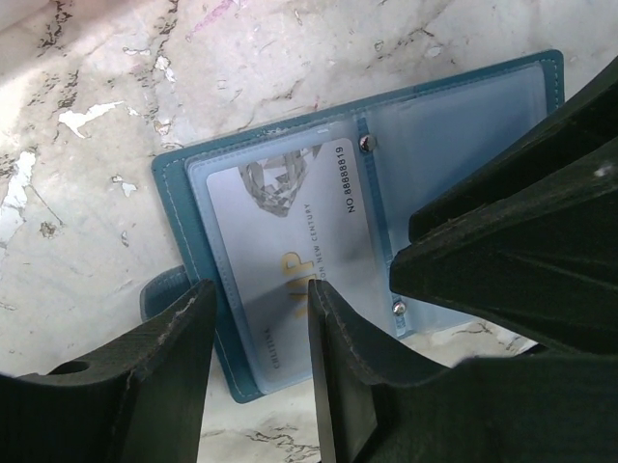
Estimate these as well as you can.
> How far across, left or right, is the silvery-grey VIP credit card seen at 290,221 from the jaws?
0.4 inches to the right
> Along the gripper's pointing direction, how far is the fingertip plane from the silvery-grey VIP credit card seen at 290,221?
approximately 0.8 inches
